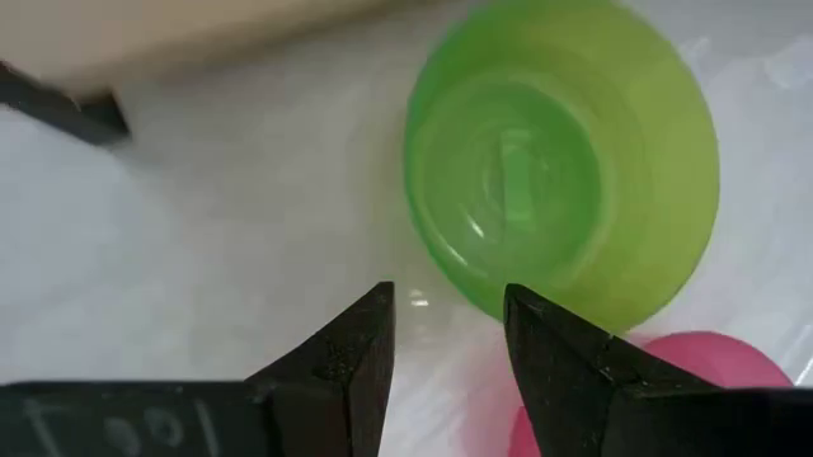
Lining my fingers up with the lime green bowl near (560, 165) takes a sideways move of 6 centimeters to the right.
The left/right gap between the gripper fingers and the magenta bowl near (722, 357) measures 14 centimeters to the right.
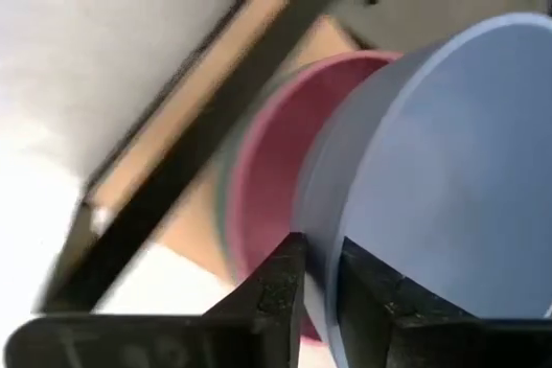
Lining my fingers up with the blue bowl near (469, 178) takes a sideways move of 8 centimeters to the right.
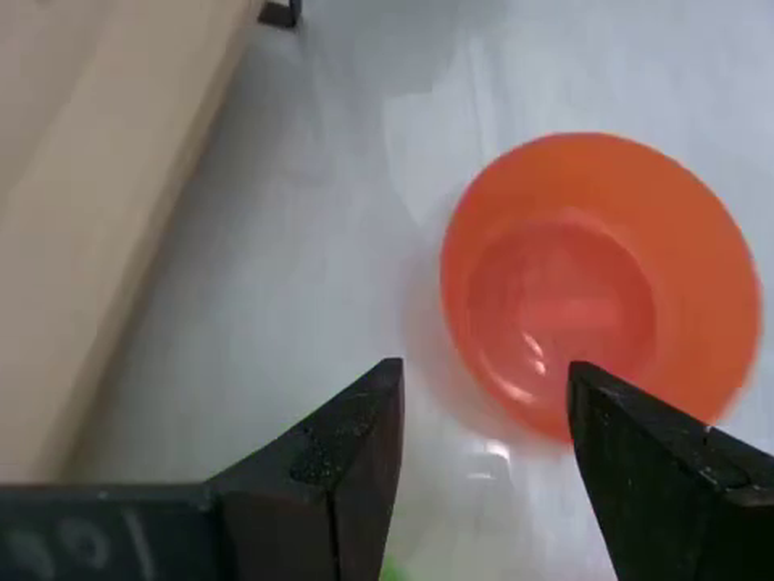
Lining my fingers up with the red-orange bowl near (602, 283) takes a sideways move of 6 centimeters to the right.
